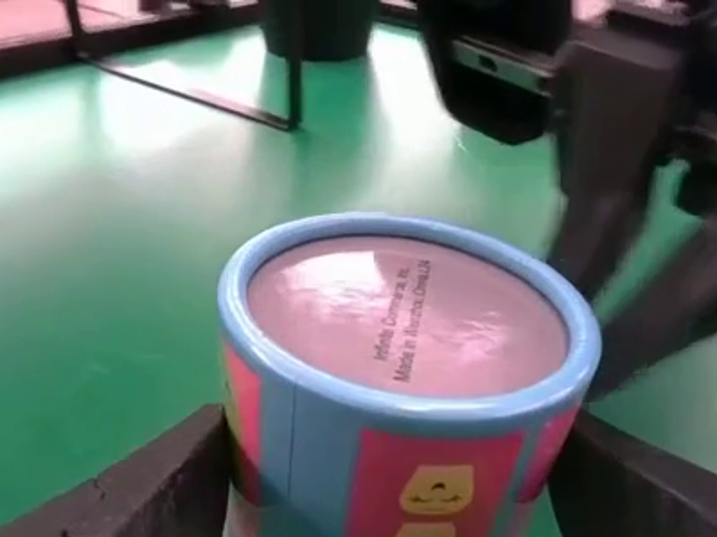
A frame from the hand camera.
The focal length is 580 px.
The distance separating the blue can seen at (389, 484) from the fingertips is 3.2cm.
